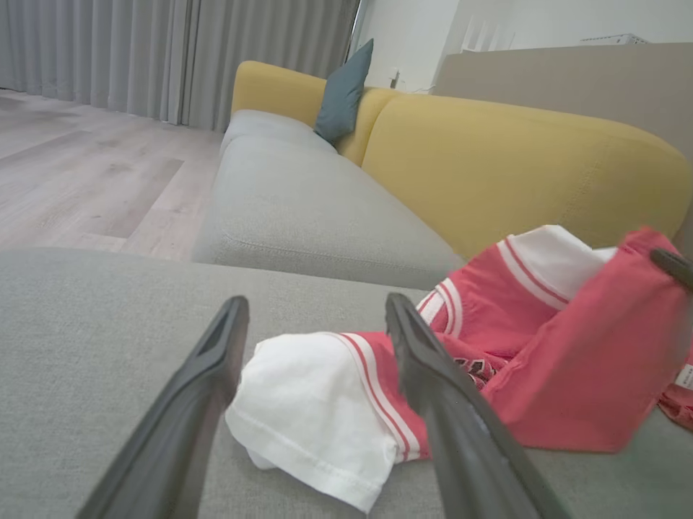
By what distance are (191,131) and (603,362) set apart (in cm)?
343.4

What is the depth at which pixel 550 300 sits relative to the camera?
0.31 meters

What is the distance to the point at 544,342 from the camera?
25.5 cm

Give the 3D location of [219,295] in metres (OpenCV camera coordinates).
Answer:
(-0.132, 0.038, 0.356)

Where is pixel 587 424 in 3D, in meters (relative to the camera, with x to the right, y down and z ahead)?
(0.191, 0.131, 0.284)

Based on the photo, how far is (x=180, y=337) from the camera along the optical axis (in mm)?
280

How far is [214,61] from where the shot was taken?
314.6 cm

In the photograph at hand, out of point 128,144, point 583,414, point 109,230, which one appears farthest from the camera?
point 128,144

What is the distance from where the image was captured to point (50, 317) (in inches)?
10.39

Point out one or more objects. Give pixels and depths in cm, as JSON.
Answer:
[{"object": "sleeve", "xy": [299, 404], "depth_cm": 21.2}, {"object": "teal pillow", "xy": [343, 93], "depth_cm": 182.2}]

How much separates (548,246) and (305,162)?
3.112 feet

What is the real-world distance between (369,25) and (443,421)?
3.44 metres

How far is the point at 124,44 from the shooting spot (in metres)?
2.88

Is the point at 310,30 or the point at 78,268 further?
the point at 310,30

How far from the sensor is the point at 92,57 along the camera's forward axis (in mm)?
2848

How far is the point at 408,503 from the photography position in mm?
210

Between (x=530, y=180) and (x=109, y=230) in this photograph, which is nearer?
(x=530, y=180)
